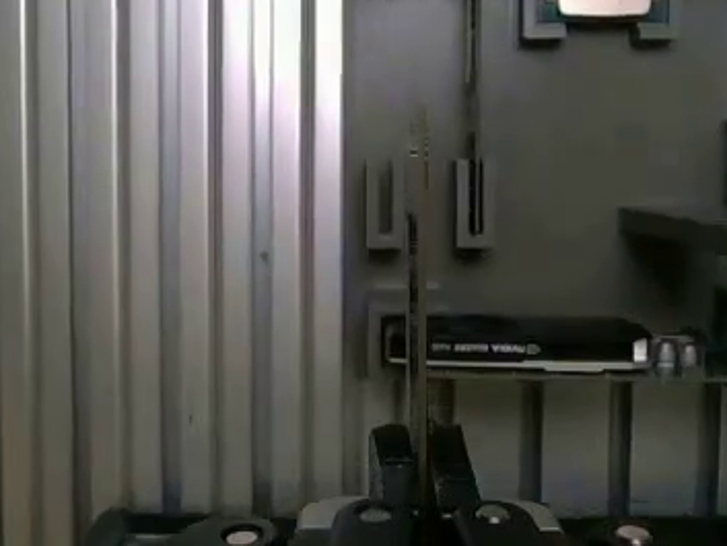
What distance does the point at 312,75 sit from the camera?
343 mm

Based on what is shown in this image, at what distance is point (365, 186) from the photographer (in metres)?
0.330

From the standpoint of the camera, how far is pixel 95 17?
1.111ft

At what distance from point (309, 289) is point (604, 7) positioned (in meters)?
0.169

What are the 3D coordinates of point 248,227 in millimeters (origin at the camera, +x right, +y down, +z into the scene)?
(-50, -20, 351)

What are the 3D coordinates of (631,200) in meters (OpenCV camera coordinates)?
(0.112, -0.031, 0.341)

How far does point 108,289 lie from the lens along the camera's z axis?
0.352 metres

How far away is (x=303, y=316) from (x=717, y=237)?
174 mm

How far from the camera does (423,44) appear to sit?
33.2 centimetres

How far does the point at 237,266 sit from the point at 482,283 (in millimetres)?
105

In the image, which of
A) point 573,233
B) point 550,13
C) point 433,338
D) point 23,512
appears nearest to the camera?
point 433,338

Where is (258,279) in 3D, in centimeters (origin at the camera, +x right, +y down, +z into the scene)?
(-4.6, 0.2, 35.3)

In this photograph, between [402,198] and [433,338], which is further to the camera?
[402,198]

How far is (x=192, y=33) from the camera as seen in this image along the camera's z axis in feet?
1.116

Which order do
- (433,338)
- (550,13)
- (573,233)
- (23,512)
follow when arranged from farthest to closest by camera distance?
1. (23,512)
2. (573,233)
3. (550,13)
4. (433,338)

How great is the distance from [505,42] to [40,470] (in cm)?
27.5

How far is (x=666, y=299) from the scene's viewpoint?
34.5 centimetres

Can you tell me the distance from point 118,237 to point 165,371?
0.062 m

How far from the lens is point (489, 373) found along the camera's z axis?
0.276 metres

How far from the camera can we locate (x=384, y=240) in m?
0.322

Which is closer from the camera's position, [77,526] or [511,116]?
[511,116]

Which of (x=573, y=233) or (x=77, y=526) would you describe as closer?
(x=573, y=233)

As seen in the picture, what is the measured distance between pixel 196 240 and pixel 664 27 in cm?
21.3
